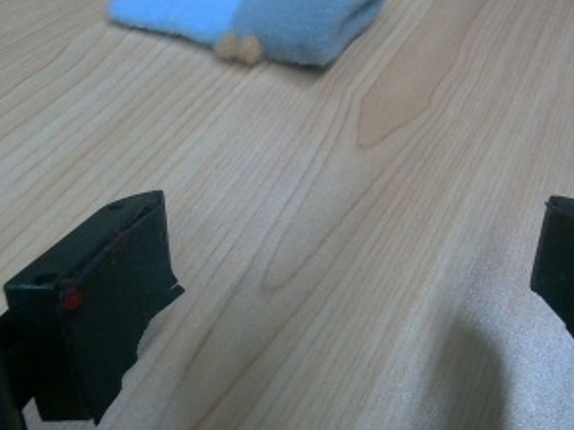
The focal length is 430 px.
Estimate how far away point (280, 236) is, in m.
0.125
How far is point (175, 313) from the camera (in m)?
0.112
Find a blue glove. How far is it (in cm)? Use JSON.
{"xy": [282, 12], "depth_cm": 16.2}
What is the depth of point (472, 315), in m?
0.112
